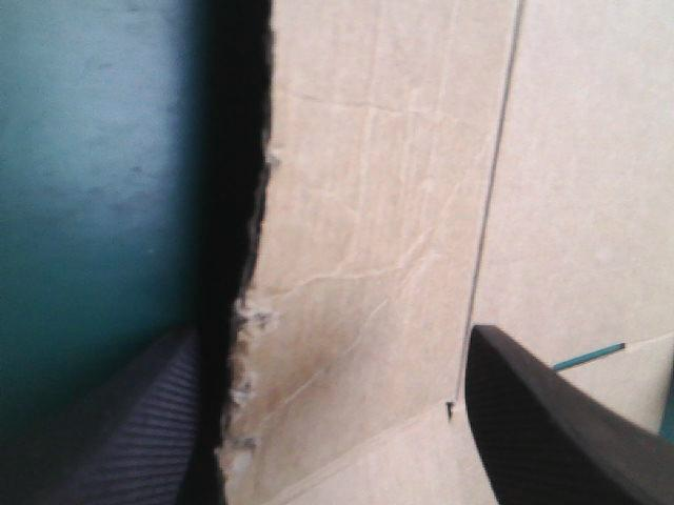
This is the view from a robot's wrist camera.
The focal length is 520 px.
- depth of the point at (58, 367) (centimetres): 10.7
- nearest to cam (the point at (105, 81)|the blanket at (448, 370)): No blanket in this image
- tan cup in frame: No
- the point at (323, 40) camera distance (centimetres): 11.3
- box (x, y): (358, 264)
